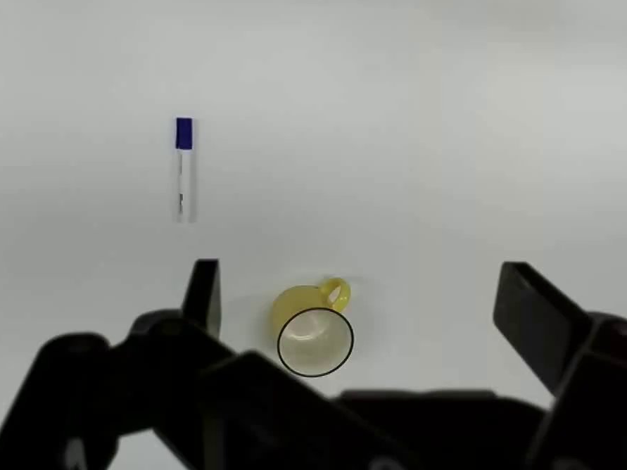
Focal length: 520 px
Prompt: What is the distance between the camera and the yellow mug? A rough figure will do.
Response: 703 mm

